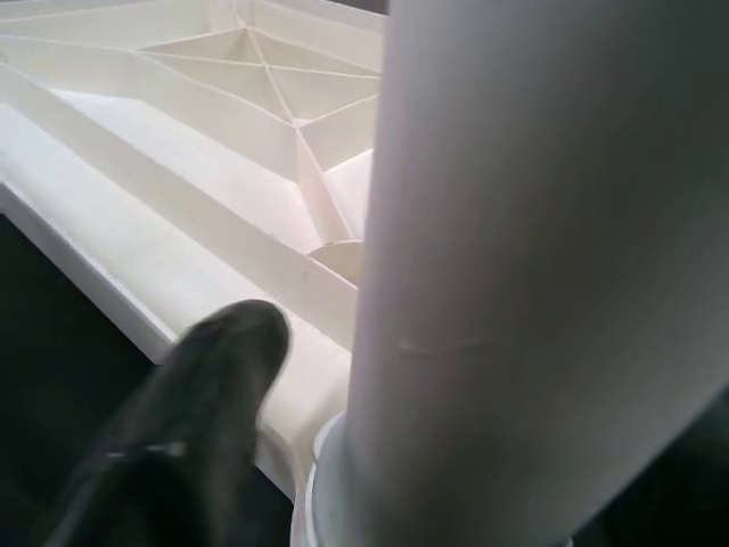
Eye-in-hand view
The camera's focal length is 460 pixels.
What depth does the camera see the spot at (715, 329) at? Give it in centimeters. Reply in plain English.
The spot at (715, 329) sits 4.8 centimeters from the camera.
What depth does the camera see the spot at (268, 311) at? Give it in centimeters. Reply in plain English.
The spot at (268, 311) sits 8.5 centimeters from the camera.
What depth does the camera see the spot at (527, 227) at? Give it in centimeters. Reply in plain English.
The spot at (527, 227) sits 3.9 centimeters from the camera.
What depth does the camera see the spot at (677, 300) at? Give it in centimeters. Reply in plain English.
The spot at (677, 300) sits 4.3 centimeters from the camera.
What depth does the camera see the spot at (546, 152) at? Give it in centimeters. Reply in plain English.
The spot at (546, 152) sits 3.7 centimeters from the camera.
